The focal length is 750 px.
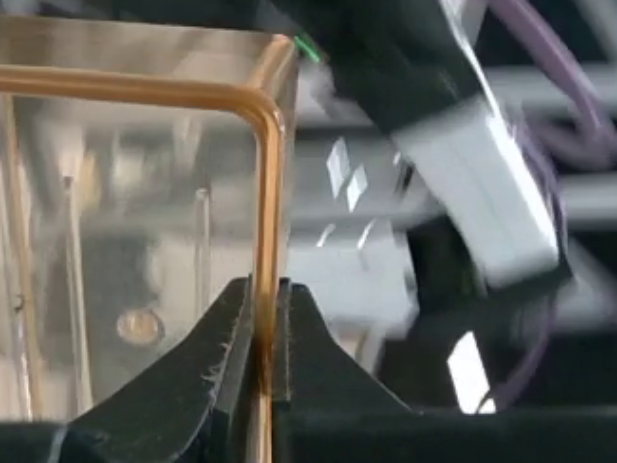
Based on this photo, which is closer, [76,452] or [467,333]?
[76,452]

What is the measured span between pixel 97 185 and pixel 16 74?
6.0cm

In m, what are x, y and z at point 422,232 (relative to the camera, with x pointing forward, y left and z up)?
(0.550, -0.084, 0.000)

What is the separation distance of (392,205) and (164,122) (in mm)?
407

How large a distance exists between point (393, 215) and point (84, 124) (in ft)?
1.35

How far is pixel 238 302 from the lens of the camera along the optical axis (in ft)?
0.42

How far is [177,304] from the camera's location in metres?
0.18

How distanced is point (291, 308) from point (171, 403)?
0.137 feet

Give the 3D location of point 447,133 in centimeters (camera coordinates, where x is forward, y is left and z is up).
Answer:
(40.1, -7.5, 5.3)

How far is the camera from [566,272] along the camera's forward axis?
519 millimetres

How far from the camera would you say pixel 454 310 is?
0.54 meters

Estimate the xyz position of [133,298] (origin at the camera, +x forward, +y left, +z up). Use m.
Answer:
(0.176, 0.041, -0.016)

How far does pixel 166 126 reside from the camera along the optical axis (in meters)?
0.16

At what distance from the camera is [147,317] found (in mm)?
179

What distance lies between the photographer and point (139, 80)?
10.9cm

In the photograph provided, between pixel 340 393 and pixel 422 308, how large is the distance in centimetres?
46.1

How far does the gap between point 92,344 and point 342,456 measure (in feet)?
0.51

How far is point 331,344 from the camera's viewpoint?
106 mm

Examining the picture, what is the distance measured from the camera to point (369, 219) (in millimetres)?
554
